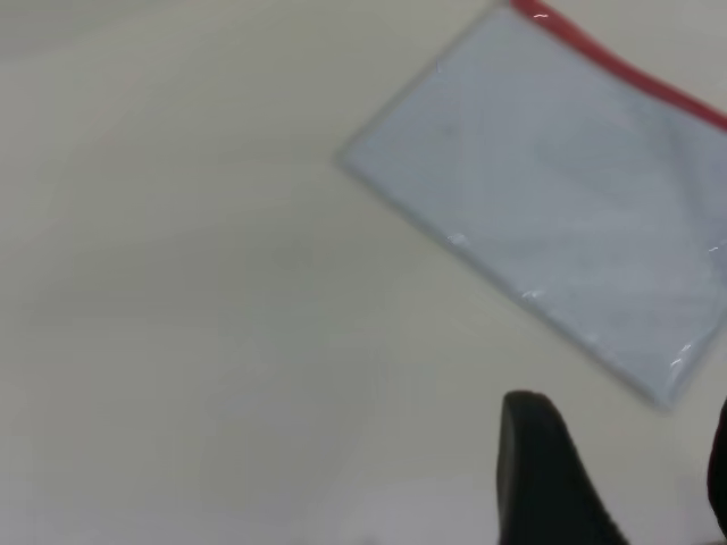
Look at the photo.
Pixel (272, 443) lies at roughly 47.3 centimetres from the camera.
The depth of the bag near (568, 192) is 55.7 centimetres.
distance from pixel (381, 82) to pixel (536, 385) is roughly 28.1 centimetres
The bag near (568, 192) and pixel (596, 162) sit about 3.8 centimetres from each other.
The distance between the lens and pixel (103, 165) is 54.3 centimetres.
